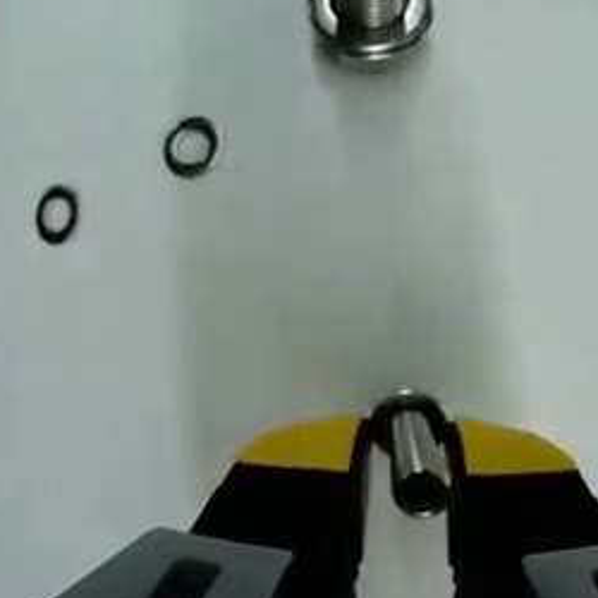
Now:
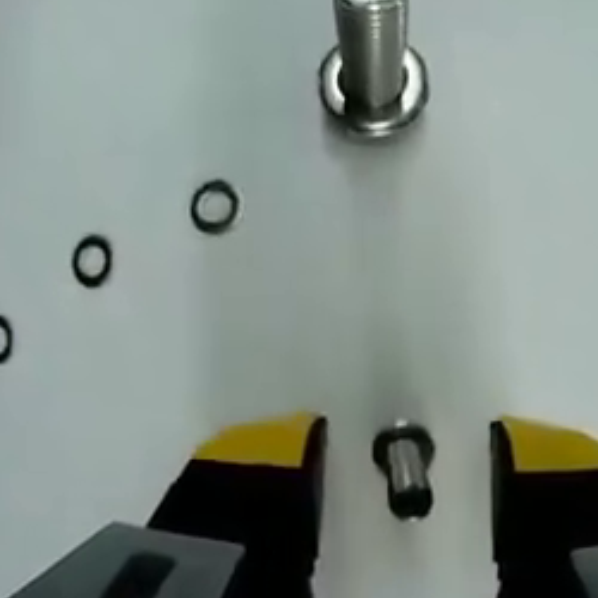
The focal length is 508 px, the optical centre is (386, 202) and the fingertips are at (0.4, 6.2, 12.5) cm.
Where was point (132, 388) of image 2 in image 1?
[100, 355]
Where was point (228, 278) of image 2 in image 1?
[206, 227]
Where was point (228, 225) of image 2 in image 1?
[206, 166]
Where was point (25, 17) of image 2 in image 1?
out of view
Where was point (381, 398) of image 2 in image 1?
[381, 362]
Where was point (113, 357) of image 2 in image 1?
[79, 321]
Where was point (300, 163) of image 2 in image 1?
[287, 95]
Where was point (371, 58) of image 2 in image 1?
out of view
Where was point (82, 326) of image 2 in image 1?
[46, 287]
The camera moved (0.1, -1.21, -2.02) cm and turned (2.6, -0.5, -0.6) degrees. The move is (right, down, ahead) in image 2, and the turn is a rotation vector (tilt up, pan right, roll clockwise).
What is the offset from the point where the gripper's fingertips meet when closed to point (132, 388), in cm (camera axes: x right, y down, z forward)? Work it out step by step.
In image 1: (100, 355)
Lens distortion: too large to triangulate
Depth ≈ 14.8 cm
Right of the camera ≈ -8.6 cm
Down from the camera ≈ 6.3 cm
From the fingertips = (right, down, depth) - fingertips = (-8.6, 6.3, 14.8) - (0.4, 6.2, 12.5) = (-9.0, 0.1, 2.3) cm
Between the fingers? no
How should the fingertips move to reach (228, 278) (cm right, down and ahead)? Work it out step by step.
In image 1: (206, 227)
Lens distortion: too large to triangulate
Depth ≈ 16.0 cm
Right of the camera ≈ -5.2 cm
Down from the camera ≈ 2.5 cm
From the fingertips = (right, down, depth) - fingertips = (-5.2, 2.5, 16.0) - (0.4, 6.2, 12.5) = (-5.6, -3.7, 3.5) cm
Between the fingers? no
